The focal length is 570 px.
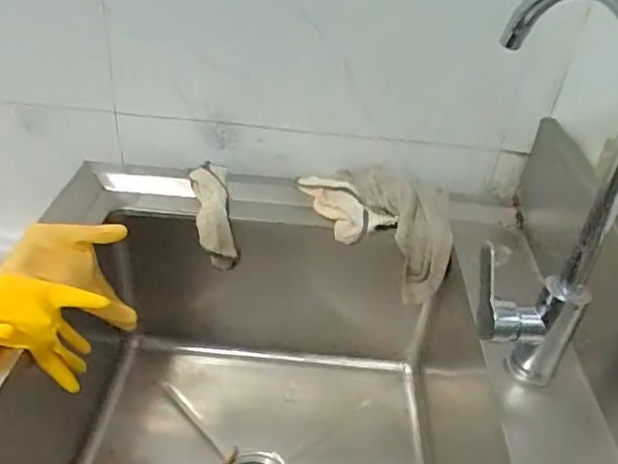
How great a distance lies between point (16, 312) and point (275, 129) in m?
0.476

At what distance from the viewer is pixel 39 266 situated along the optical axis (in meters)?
0.742

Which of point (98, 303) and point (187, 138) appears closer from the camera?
point (98, 303)

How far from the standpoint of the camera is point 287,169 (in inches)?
38.94

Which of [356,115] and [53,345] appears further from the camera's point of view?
[356,115]

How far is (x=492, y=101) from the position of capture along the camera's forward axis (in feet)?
3.135

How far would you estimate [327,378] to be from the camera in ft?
3.132

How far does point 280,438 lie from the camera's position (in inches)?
34.32

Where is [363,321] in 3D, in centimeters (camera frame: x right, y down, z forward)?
(9.5, 15.6, 100.5)

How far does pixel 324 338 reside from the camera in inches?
42.38

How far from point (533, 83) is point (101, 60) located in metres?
0.652

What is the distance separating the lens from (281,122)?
89.6 cm

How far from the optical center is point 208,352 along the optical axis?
983mm

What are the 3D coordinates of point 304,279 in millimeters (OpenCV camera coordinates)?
(-9, 81, 976)

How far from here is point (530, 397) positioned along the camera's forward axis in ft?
2.002

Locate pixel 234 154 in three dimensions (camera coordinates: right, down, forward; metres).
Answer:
(-0.125, -0.130, 0.960)

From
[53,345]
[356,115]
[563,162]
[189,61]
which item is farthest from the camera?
[356,115]

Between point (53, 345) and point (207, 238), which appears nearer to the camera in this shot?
point (53, 345)

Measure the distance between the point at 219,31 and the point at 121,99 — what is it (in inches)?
12.13

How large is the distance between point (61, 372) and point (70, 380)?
2.3cm

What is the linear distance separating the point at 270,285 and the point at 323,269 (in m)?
0.125

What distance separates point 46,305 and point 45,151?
40.4 cm

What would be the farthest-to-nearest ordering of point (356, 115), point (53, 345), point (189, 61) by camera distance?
point (356, 115)
point (189, 61)
point (53, 345)
